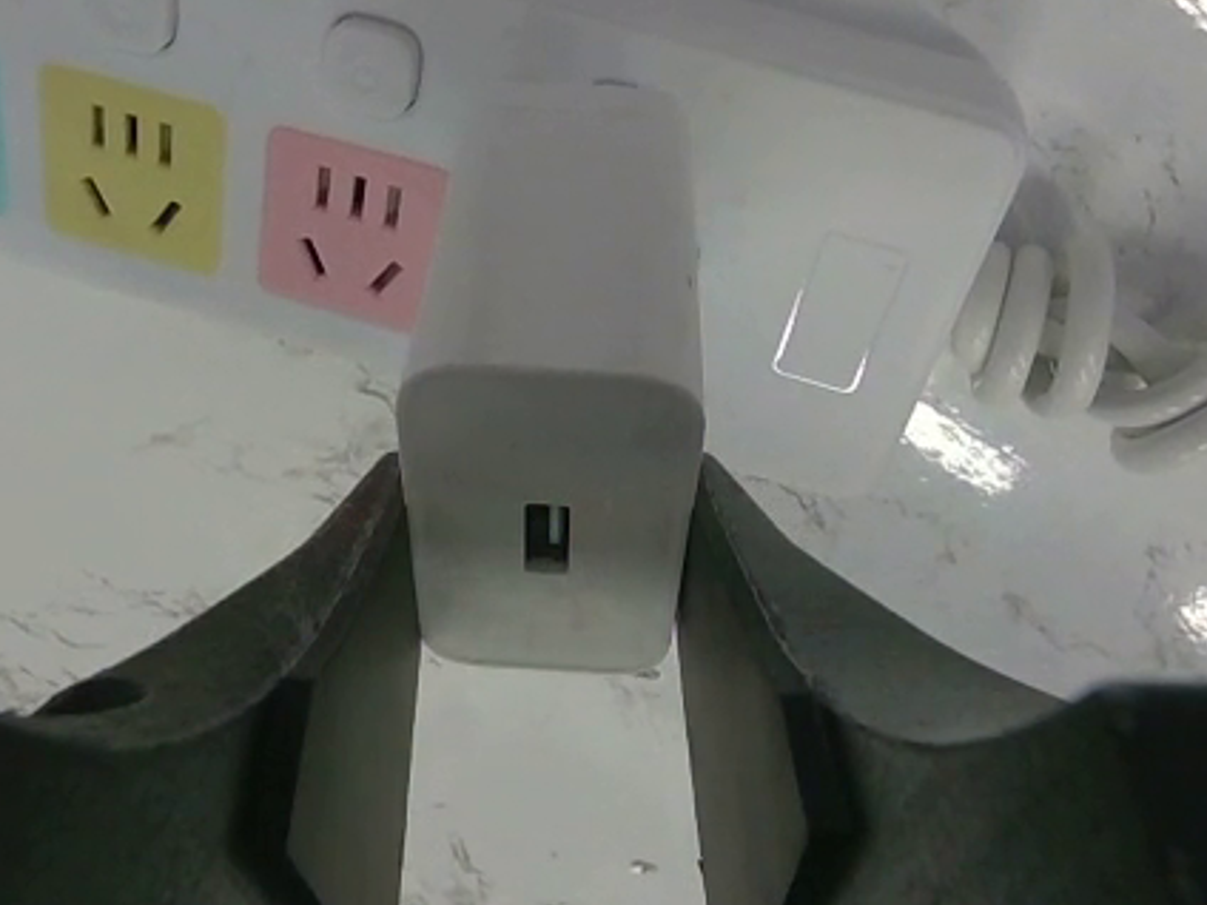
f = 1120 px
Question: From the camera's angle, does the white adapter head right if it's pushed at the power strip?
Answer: yes

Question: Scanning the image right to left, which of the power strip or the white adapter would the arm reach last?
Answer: the white adapter

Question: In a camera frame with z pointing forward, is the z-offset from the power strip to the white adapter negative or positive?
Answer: negative

